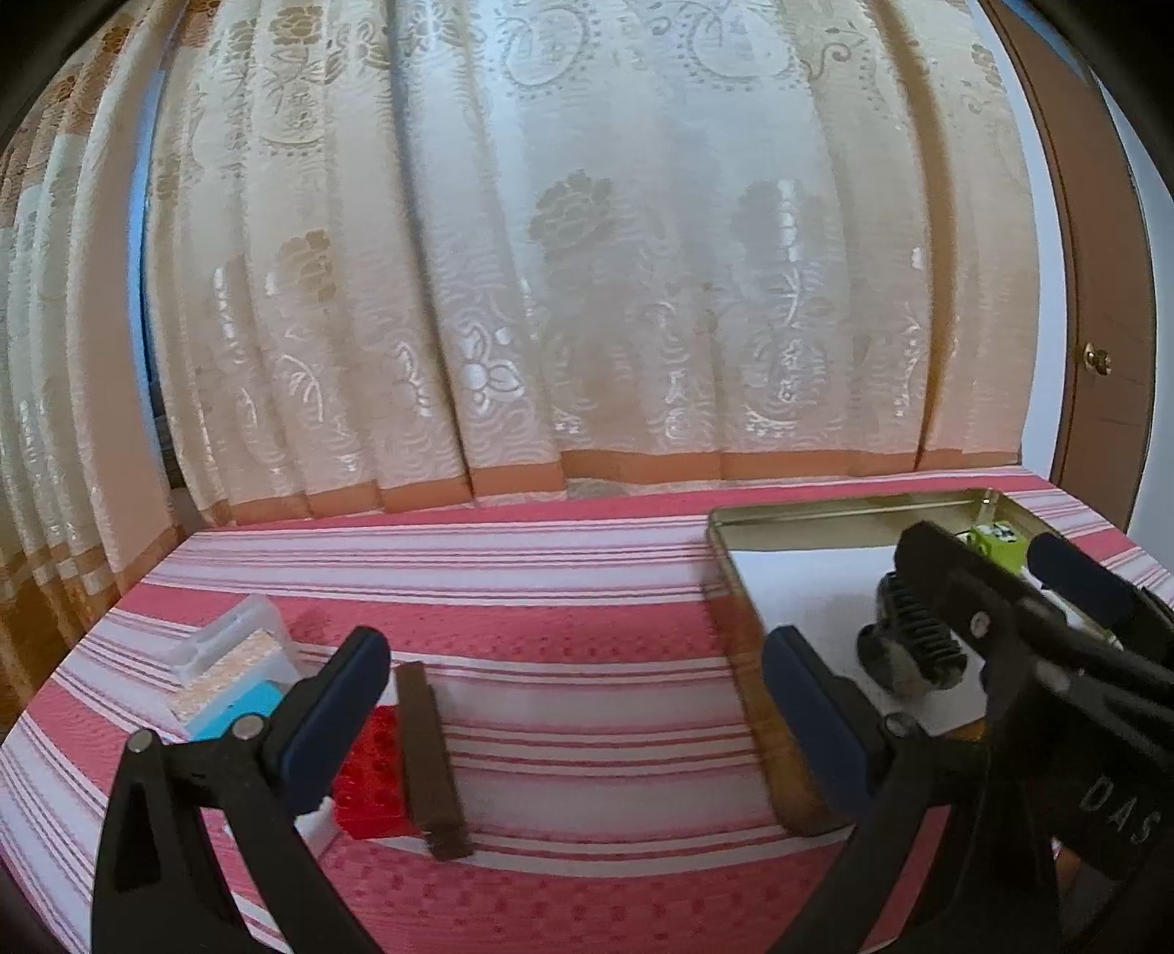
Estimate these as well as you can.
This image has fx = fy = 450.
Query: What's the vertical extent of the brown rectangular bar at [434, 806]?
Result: about 25 mm
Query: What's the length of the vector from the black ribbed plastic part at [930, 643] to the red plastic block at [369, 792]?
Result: about 249 mm
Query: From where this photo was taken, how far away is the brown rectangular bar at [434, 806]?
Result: about 132 mm
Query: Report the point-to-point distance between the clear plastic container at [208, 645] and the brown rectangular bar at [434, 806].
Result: about 155 mm
